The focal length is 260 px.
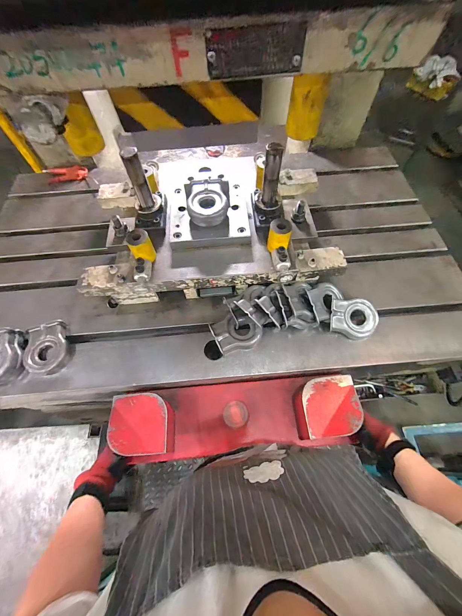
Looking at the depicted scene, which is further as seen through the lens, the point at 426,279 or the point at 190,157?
the point at 190,157

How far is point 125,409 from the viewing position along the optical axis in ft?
1.775

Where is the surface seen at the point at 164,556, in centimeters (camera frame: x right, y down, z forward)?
(-5.3, 19.8, 20.4)

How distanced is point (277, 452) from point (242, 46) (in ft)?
1.469

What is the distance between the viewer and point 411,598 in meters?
0.164

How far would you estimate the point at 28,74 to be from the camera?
26.3 centimetres

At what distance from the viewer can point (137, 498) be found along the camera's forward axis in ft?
1.545

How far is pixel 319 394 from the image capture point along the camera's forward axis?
0.548 m

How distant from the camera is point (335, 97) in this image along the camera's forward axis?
86.8 cm

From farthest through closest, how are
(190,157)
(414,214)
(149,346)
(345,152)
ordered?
1. (190,157)
2. (345,152)
3. (414,214)
4. (149,346)

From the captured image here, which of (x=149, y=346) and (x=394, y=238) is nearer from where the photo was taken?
(x=149, y=346)

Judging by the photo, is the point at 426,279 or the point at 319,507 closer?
the point at 319,507

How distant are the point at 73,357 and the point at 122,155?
1.581 ft

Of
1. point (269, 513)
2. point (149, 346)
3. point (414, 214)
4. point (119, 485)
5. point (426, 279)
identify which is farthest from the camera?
point (414, 214)

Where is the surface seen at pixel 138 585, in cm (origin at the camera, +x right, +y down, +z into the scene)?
(-6.8, 20.5, 18.9)

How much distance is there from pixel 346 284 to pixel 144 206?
59.8cm

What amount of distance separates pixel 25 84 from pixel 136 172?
31.3cm

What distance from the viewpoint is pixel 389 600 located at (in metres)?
0.164

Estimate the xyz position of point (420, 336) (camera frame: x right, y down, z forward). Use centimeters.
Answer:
(47.6, 7.1, 64.3)

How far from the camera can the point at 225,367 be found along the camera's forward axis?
0.606m

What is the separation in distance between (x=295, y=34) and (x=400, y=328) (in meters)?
0.625

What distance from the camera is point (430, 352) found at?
0.631 metres

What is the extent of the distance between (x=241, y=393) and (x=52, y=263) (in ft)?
2.211
